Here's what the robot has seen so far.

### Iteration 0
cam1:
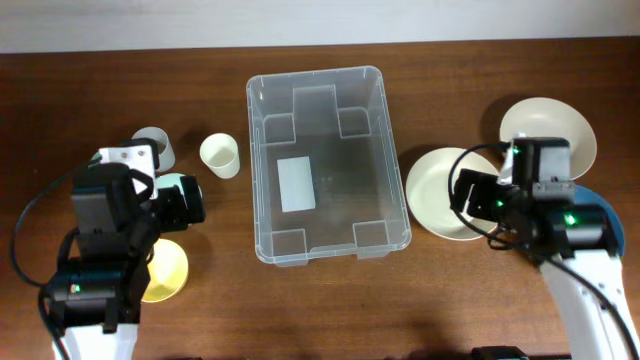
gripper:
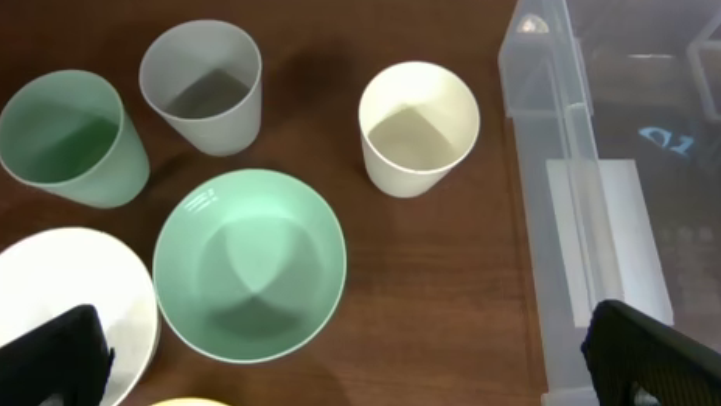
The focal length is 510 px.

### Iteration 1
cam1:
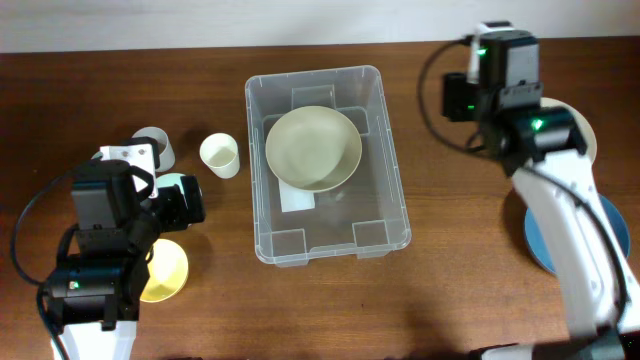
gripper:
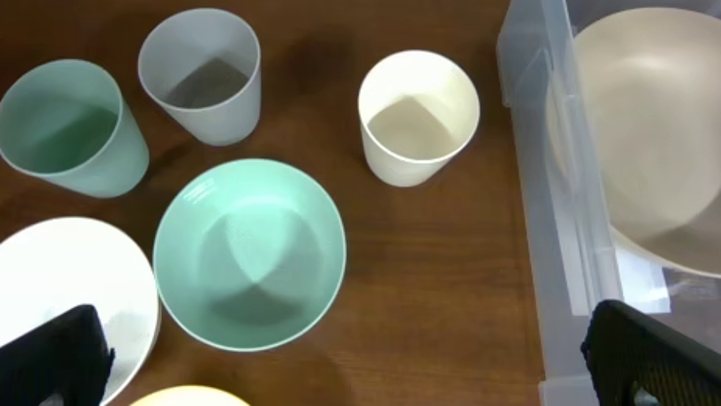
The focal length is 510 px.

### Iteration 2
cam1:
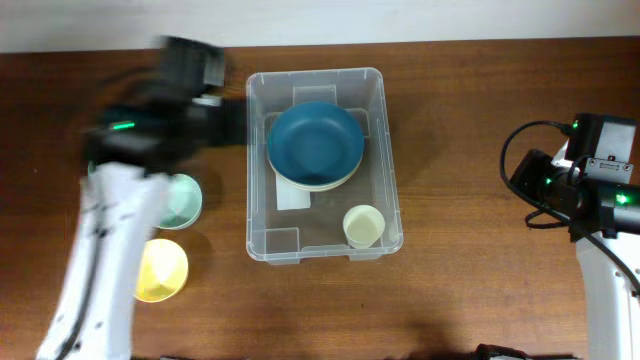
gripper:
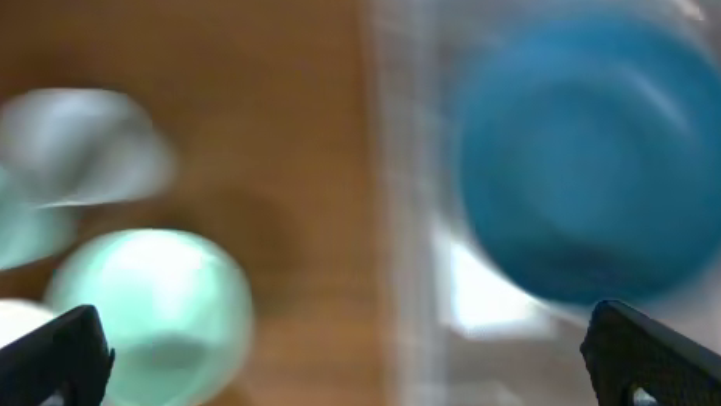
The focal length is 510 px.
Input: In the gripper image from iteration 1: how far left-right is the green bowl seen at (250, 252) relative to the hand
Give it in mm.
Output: Something like 72 mm to the left.
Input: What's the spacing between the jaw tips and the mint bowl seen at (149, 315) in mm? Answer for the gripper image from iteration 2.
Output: approx 337 mm
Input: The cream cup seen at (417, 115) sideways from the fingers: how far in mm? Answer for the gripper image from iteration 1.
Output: Approximately 49 mm to the right.
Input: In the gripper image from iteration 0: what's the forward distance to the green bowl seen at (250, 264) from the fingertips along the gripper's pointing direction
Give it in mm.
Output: 216 mm.
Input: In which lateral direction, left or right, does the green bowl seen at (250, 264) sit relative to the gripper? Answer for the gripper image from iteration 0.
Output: Pretty sure it's left.
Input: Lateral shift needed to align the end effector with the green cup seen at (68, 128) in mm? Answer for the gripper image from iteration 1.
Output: 204 mm to the left, more or less.
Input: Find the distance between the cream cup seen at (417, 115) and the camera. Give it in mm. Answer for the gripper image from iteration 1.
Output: The depth is 386 mm.
